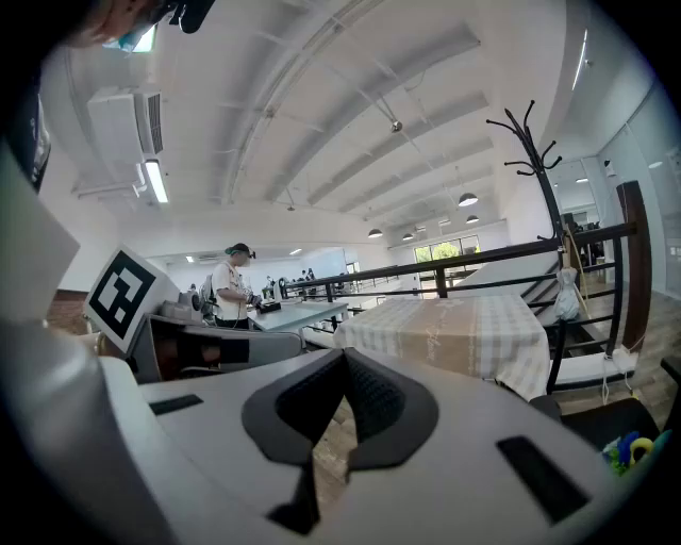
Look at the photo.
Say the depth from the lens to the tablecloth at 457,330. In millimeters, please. About 541 millimeters.
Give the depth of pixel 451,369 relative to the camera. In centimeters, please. About 52.0 centimeters.
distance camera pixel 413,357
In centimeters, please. About 64.5 centimeters.
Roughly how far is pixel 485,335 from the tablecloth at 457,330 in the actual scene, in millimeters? About 117 millimeters.
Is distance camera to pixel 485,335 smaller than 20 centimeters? No.
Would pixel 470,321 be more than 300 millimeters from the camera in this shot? Yes.
